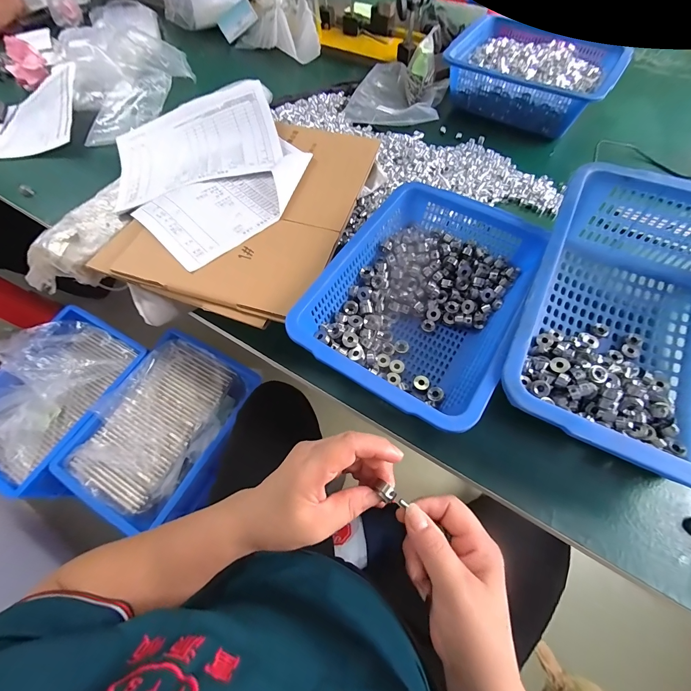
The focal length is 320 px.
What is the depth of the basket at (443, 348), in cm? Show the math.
Edges: (468, 198), (370, 392)
Actual size: about 29.1 cm
Size in the image = sqrt((468 - 370)^2 + (392 - 198)^2) = 217 px
Distance = focal length * actual size / size in the image = 320 * 29.1 / 217 = 42.9 cm
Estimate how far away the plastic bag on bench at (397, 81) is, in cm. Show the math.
Edges: (355, 88), (447, 88)
Actual size: about 19.4 cm
Size in the image = 447 - 355 = 92 px
Distance = focal length * actual size / size in the image = 320 * 19.4 / 92 = 67.5 cm
